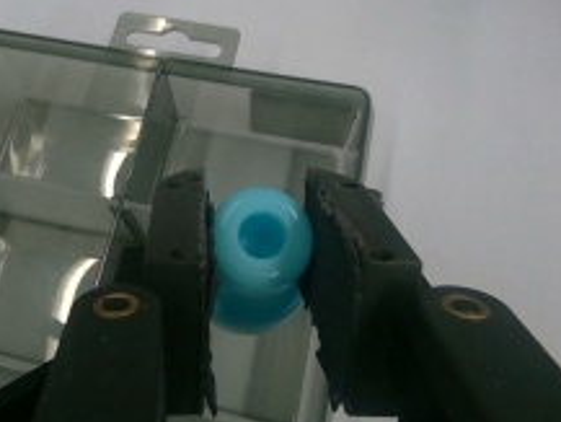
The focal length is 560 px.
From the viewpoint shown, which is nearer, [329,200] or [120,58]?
[329,200]

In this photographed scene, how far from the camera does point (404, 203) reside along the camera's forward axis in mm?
206

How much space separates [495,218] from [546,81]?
0.061 meters

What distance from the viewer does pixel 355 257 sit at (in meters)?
0.081

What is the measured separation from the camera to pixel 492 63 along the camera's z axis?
227mm

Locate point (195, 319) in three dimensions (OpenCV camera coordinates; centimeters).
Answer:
(-1.2, 1.5, 7.7)

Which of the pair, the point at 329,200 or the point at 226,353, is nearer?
the point at 329,200

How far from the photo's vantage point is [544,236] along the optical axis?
206 millimetres

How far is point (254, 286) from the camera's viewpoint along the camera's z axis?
9.6 cm

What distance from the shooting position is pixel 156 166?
0.617ft

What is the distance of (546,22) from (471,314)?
0.655ft

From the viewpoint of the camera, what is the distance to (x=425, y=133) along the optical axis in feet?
0.707

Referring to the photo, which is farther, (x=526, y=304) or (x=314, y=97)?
(x=526, y=304)

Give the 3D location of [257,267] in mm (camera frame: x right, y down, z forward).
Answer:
(-4, 10, 96)

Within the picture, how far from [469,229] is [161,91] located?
0.379 ft

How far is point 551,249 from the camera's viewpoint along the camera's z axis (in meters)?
0.205

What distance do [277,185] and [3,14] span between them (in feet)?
0.462

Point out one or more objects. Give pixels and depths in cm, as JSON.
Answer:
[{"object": "blue bead", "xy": [257, 255], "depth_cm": 10.2}]
